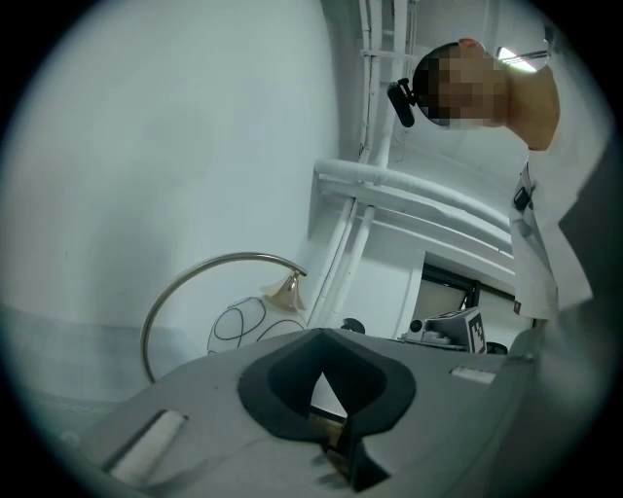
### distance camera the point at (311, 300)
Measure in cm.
Approximately 104.7 centimeters.

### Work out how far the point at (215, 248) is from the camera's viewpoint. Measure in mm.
Close to 520 millimeters.

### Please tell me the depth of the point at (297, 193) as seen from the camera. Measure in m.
The depth is 0.988 meters.

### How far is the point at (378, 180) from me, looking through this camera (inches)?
Roughly 38.3 inches from the viewpoint.

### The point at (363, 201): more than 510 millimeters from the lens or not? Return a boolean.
true

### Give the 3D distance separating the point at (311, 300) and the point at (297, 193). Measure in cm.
Somewhere around 77.8 centimeters.

